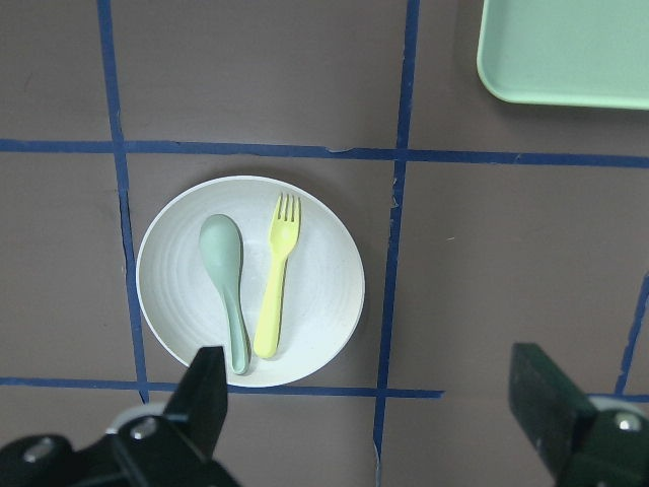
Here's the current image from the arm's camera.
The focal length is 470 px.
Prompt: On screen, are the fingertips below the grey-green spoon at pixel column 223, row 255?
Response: yep

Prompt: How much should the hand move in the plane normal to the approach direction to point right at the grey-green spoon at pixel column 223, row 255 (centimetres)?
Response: 11.2 centimetres left, 2.5 centimetres down

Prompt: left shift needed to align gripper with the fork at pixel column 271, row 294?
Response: yep

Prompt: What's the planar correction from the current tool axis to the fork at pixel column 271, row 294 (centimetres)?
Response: 7.3 centimetres left, 6.4 centimetres down

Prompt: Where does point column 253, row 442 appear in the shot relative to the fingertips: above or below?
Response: below

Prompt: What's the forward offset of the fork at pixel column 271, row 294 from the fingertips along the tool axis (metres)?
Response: 0.260 metres

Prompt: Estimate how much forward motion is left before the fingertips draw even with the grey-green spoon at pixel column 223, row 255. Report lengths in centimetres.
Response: 25.1 centimetres

